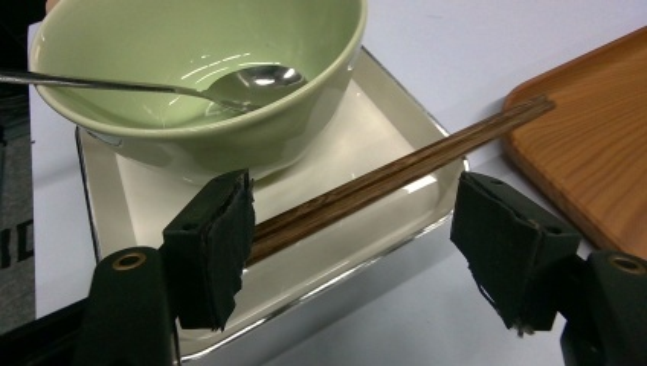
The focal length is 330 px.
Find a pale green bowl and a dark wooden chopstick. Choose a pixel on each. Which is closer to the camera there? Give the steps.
Pale green bowl: at (148, 41), depth ~ 15.7 cm
Dark wooden chopstick: at (328, 208), depth ~ 12.3 cm
Comparison: 12.3 < 15.7
Closer to the camera: dark wooden chopstick
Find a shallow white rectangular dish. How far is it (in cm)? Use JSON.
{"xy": [383, 125], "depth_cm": 16.9}
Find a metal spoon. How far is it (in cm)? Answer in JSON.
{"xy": [260, 84], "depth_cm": 15.3}
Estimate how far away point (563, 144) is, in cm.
15.4
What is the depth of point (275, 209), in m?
0.15
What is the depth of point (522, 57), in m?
0.19
